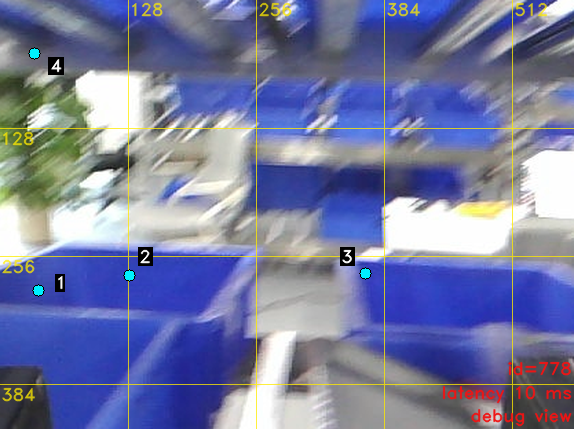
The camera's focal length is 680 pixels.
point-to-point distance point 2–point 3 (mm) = 373
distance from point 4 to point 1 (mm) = 378
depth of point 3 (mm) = 1050
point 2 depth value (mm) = 1081
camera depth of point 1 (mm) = 1021
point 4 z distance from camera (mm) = 1081
